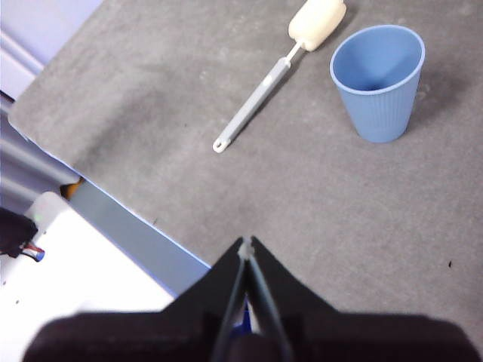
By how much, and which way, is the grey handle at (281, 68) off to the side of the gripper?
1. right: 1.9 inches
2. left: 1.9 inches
1

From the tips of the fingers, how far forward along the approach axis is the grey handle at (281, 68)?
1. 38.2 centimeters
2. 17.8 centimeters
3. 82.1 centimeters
1

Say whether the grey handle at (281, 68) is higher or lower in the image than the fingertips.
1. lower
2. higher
2

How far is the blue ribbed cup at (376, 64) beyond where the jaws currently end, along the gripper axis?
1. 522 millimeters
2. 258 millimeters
2

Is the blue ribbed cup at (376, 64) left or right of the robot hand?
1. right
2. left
1

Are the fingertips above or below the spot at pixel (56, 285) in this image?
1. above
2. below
1

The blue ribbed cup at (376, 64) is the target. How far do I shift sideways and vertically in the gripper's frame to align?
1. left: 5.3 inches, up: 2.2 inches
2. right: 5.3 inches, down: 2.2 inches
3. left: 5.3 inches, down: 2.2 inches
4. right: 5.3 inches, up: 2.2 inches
4

